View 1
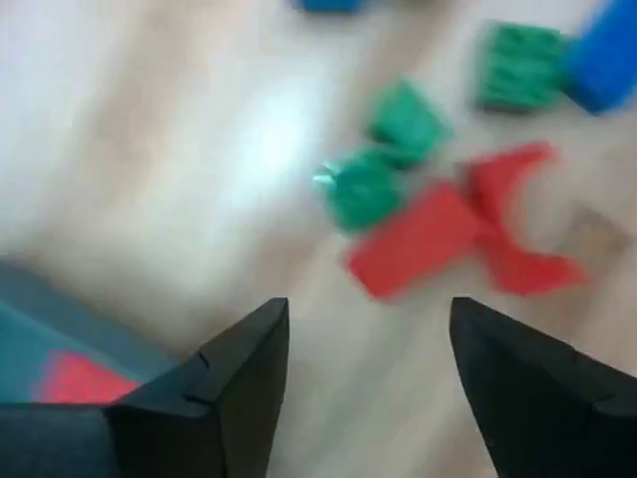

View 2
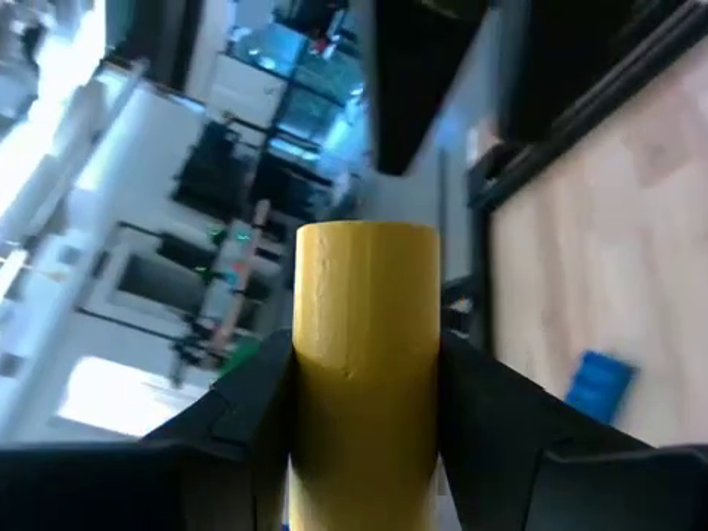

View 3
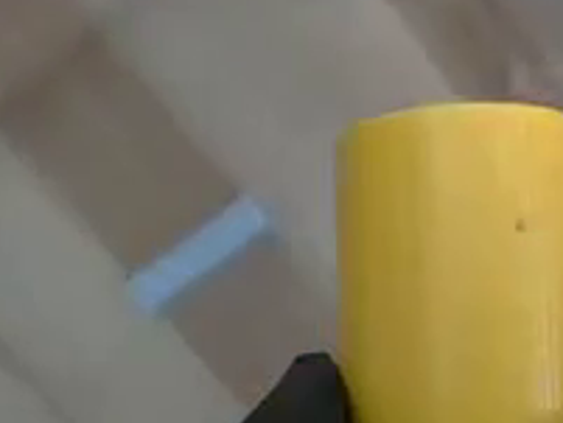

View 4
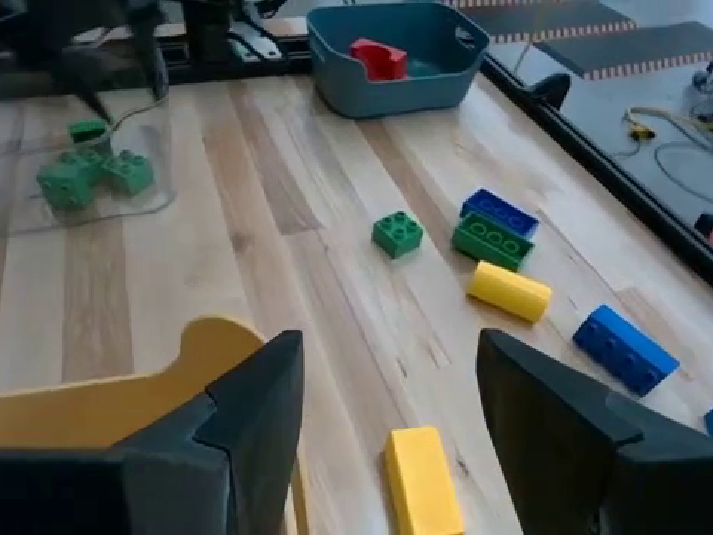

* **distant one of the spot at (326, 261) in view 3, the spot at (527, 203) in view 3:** the spot at (326, 261) in view 3
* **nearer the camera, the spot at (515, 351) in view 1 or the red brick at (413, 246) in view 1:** the spot at (515, 351) in view 1
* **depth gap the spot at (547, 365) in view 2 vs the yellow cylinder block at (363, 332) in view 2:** 34.7 cm
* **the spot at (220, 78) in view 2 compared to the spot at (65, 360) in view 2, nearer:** the spot at (65, 360) in view 2
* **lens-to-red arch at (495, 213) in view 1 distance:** 18.1 cm
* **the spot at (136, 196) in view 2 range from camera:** 460.1 cm
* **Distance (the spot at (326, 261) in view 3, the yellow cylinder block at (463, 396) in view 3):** 14.2 cm
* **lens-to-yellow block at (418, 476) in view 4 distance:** 27.0 cm
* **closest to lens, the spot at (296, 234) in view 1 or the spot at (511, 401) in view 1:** the spot at (511, 401) in view 1
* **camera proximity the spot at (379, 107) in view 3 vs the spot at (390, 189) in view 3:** the spot at (390, 189) in view 3
